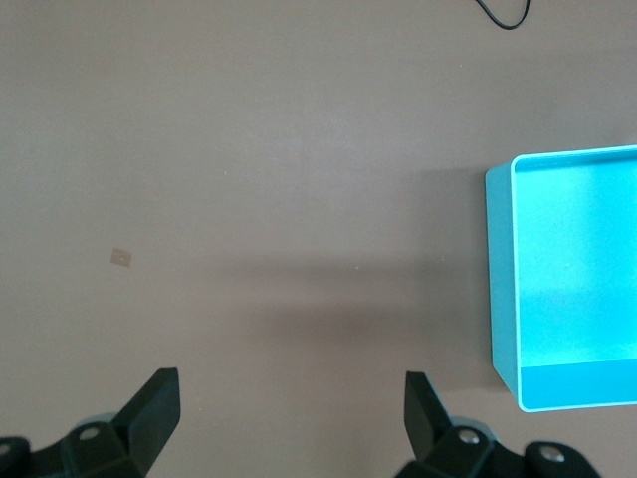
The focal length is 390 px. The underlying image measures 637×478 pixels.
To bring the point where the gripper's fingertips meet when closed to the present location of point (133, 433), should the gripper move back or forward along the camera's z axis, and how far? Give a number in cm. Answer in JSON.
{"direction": "back", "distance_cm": 4.9}

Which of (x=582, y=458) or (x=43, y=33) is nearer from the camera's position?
(x=582, y=458)

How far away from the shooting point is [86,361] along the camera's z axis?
599 mm

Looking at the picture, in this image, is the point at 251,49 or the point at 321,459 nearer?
the point at 251,49

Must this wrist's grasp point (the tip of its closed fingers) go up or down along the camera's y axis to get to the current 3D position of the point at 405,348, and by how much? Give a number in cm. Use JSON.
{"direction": "down", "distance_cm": 10.2}

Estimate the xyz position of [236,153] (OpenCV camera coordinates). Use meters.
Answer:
(-0.122, -0.125, 0.555)

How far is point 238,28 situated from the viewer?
0.534 m

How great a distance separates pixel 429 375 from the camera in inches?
22.89

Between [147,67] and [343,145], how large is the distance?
0.987 ft

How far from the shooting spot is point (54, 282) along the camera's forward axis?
0.585 metres

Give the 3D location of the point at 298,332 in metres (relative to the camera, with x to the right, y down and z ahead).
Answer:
(-0.035, 0.138, 0.583)

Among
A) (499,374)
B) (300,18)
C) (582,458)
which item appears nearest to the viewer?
(582,458)

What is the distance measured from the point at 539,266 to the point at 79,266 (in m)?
0.687

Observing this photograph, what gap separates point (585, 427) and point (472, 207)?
38.5cm

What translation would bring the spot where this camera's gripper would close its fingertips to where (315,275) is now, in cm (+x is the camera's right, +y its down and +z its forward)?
(0.2, -0.8, 40.8)

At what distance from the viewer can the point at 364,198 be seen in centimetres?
55.7

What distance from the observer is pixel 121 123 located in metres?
0.554

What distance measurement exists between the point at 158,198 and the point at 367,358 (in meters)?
0.393

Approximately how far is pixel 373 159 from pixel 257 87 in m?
0.194

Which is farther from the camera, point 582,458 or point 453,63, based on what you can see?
point 453,63

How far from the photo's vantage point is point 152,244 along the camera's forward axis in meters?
0.574

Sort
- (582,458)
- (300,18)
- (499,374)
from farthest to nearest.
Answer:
1. (499,374)
2. (300,18)
3. (582,458)

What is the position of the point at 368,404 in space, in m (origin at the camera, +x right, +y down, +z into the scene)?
(0.073, 0.253, 0.592)

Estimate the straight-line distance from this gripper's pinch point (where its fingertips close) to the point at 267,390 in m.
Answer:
0.470

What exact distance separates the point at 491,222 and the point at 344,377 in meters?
0.314

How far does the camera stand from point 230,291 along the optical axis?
57.9 centimetres

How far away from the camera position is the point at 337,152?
0.551 meters
